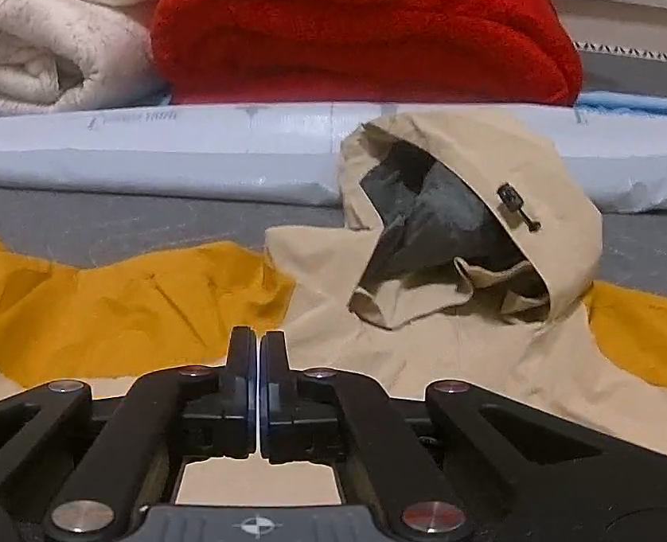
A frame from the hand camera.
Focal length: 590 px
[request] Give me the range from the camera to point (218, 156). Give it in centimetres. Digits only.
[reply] 66.8
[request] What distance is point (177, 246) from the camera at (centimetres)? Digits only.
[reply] 56.1
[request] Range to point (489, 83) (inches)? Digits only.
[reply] 28.1
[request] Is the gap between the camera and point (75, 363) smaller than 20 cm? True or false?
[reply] false
